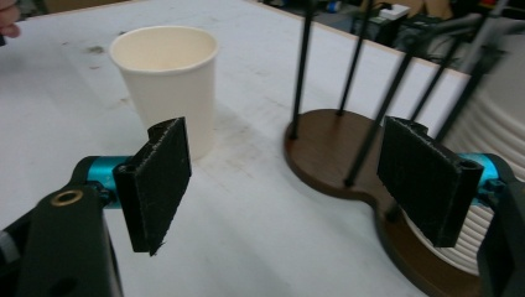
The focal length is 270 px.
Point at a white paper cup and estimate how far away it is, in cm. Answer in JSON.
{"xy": [162, 56], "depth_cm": 22.1}
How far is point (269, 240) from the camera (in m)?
0.181
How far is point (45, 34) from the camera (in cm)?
40.4
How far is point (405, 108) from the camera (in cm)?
30.9
